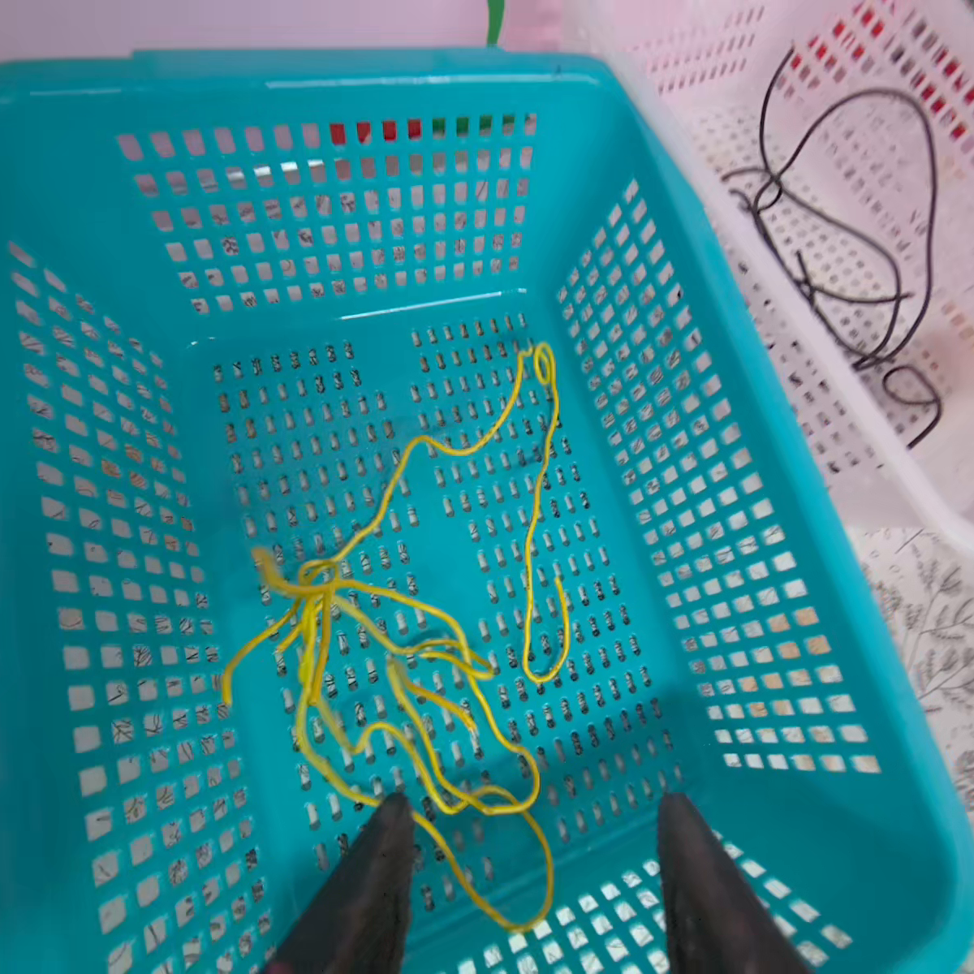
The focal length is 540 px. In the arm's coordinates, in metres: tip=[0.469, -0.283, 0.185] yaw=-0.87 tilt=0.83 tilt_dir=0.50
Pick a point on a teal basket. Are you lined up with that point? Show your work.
Teal basket: pixel (251, 258)
Where the gripper would land if lowered vertically: (455, 764)
Error right in the picture ≈ -0.104 m
Error up in the picture ≈ 0.201 m
Picture right, in the arm's axes = (cos(yaw), sin(yaw)) = (cos(-0.87), sin(-0.87)) = (0.645, -0.764)
Picture up, in the arm's axes = (-sin(yaw), cos(yaw)) = (0.764, 0.645)
Move = error right × picture right + error up × picture up = -0.104 × (0.645, -0.764) + 0.201 × (0.764, 0.645) = (0.086, 0.209) m
Goal = tip + move = (0.469, -0.283) + (0.086, 0.209) = (0.555, -0.074) m
Length of the move = √(0.086² + 0.209²) = 0.226 m
Lined up (within 0.02 m)? 0.226 ≥ 0.02, so no
